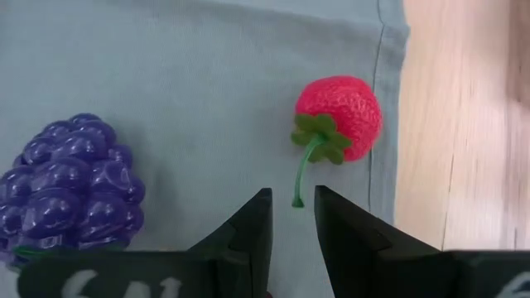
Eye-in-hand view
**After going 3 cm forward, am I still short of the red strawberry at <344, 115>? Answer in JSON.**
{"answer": false}

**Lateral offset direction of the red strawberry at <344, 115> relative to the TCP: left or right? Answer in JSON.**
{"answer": "right"}

